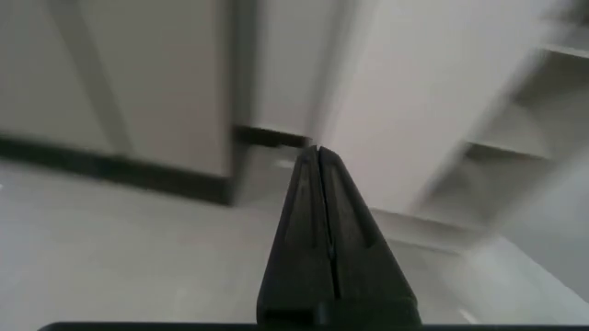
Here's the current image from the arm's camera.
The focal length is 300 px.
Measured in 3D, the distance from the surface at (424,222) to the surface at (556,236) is 27 centimeters.
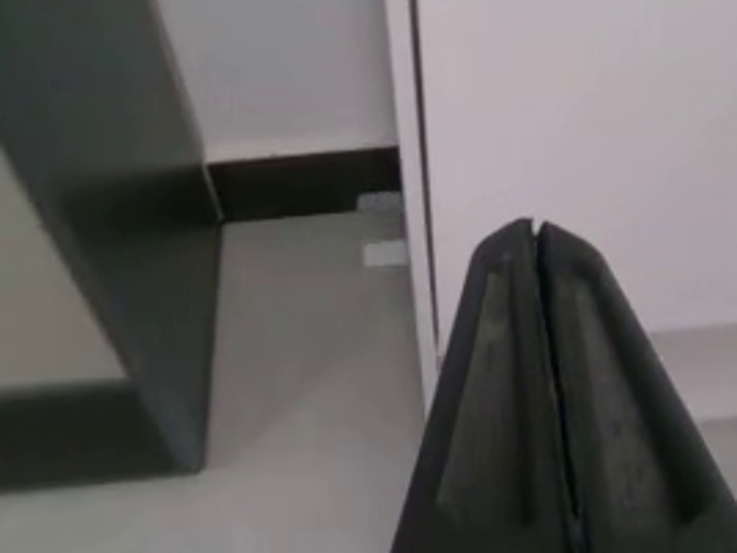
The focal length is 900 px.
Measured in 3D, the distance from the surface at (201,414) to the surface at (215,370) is 5 centimeters.
